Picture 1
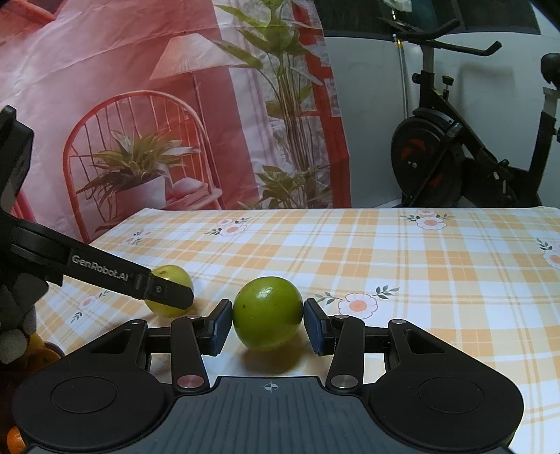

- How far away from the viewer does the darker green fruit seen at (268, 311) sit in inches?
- about 5.1 in
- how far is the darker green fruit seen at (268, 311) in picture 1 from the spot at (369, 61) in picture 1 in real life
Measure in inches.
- about 58.7 in
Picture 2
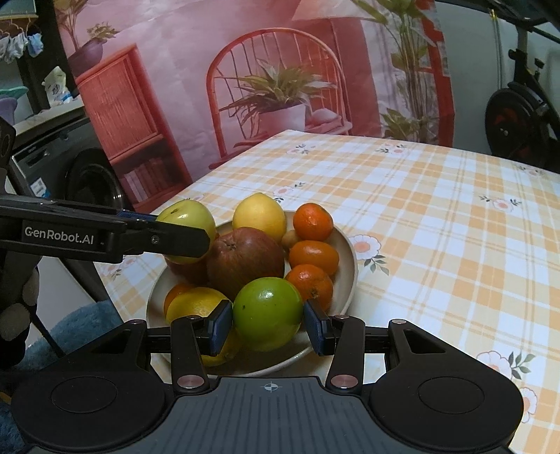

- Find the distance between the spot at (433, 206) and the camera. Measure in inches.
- about 10.4 in
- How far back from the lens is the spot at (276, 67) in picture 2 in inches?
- about 23.8 in
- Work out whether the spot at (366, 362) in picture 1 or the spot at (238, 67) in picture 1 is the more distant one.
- the spot at (238, 67) in picture 1
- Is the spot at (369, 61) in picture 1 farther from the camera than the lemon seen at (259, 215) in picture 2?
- yep
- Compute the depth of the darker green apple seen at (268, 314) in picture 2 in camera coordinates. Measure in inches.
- about 5.1 in
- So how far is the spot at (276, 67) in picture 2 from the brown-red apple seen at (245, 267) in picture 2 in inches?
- about 25.7 in
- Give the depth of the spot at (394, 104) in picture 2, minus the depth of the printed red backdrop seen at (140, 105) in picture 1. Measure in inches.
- 7.1 in
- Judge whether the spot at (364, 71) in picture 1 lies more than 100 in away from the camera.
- nope
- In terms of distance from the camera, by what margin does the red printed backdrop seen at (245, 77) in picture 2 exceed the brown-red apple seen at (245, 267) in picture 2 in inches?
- about 16.2 in
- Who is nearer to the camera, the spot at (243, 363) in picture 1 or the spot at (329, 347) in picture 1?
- the spot at (329, 347) in picture 1
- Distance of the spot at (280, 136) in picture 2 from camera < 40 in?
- yep
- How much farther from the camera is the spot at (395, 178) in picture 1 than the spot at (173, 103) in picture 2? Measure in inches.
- 25.9 in
